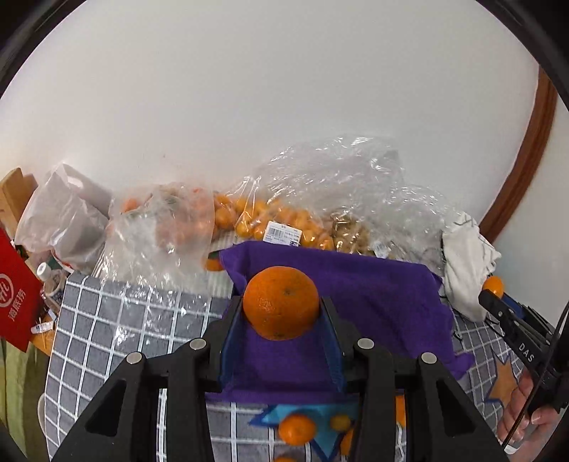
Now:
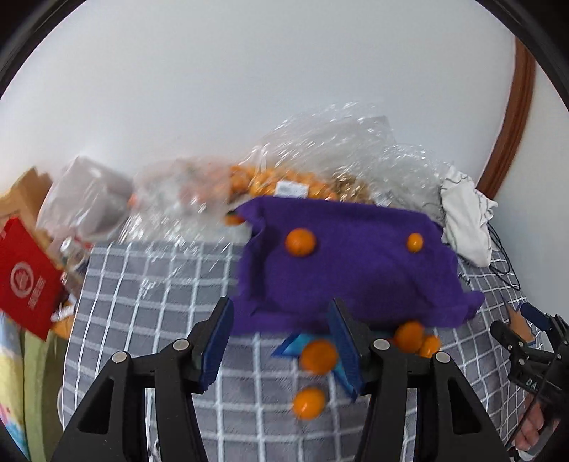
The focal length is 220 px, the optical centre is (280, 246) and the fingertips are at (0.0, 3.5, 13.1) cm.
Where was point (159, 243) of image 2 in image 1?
[134, 287]
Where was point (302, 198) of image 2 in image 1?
[294, 245]
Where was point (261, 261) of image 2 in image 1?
[243, 322]
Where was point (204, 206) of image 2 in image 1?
[184, 248]
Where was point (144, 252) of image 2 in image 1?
[119, 294]
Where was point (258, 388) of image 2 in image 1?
[234, 453]
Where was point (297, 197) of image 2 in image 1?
[288, 244]
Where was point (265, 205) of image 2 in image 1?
[251, 253]
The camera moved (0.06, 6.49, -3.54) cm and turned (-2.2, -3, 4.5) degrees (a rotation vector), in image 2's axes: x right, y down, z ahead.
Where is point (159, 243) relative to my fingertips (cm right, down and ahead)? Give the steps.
In image 1: (134, 287)
Lens distortion: too large to triangulate
Estimated depth ~ 29.9 cm
Right of the camera ~ -18.6 cm
Down from the camera ~ -0.3 cm
From the fingertips = (right, down, depth) - fingertips = (-18.6, -0.3, 29.9) - (0.0, 3.5, 13.1) = (-18.6, -3.8, 16.8) cm
Would the fingertips close on that exact spot? no
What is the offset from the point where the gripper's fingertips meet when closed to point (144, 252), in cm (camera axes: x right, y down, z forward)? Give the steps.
In image 1: (119, 294)
Lens distortion: too large to triangulate
Estimated depth ~ 28.9 cm
Right of the camera ~ -20.8 cm
Down from the camera ~ 0.9 cm
From the fingertips = (right, down, depth) - fingertips = (-20.8, 0.9, 28.9) - (0.0, 3.5, 13.1) = (-20.8, -2.6, 15.8) cm
Would the fingertips close on that exact spot? no
